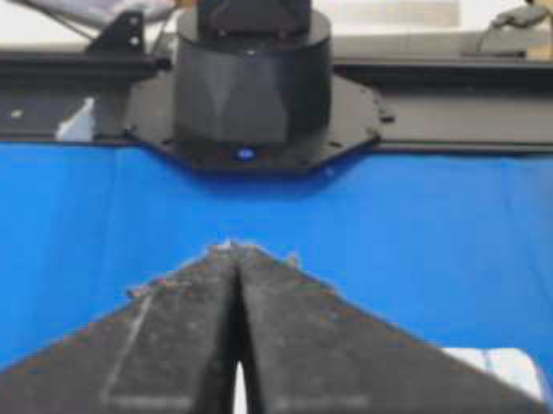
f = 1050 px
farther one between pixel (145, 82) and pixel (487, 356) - Pixel (145, 82).
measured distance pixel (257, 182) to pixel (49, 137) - 0.172 metres.
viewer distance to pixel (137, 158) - 0.787 metres.
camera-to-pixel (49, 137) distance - 0.808 metres.
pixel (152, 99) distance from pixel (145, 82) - 0.040 metres.
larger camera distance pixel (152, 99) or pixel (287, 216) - Pixel (152, 99).
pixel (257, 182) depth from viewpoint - 0.765 metres.
